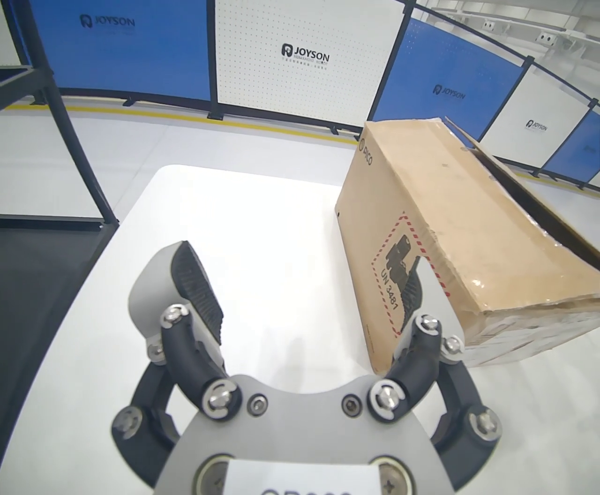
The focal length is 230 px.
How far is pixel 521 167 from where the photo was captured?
2.915 meters

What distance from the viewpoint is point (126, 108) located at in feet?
5.945

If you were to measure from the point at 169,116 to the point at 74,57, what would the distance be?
77.9 cm

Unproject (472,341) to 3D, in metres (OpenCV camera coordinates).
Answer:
(0.131, 0.075, 0.170)

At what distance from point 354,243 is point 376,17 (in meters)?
2.310

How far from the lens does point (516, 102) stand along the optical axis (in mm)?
2250

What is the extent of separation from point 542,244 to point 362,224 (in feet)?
0.595

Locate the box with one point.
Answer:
(450, 233)

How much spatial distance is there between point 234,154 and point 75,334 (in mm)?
1705

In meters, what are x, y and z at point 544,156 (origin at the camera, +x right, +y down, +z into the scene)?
(3.315, -1.262, 2.817)

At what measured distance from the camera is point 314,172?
178.2 cm

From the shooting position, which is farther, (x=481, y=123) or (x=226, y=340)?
(x=481, y=123)

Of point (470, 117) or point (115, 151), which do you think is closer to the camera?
point (115, 151)

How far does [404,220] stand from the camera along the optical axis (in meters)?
0.215

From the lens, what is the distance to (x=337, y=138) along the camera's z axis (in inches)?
90.26

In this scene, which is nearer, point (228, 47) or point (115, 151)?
point (115, 151)

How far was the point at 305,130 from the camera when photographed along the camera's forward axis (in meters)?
2.256

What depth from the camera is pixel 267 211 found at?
0.401 meters
